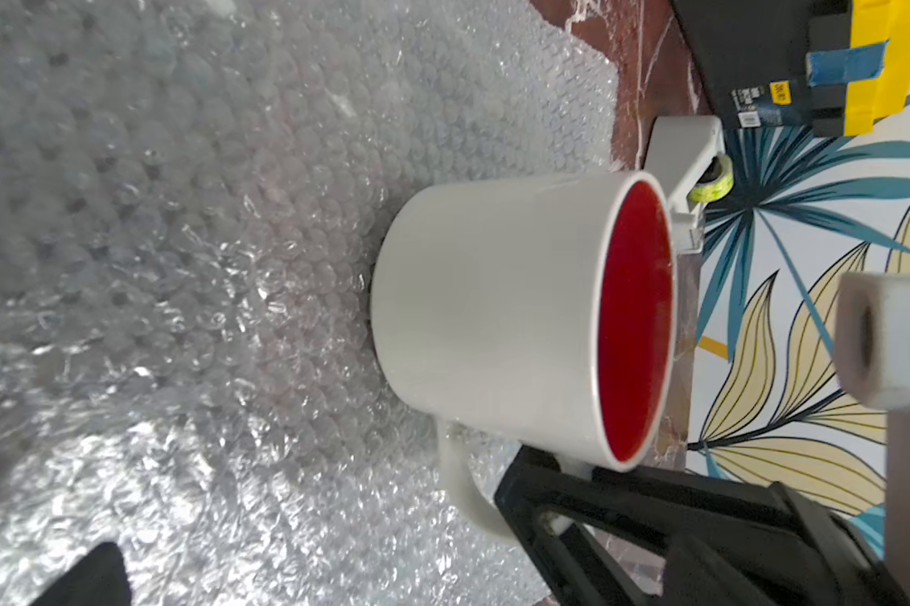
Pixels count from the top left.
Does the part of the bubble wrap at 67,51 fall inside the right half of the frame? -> no
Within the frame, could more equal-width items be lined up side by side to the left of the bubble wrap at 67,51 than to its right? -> no
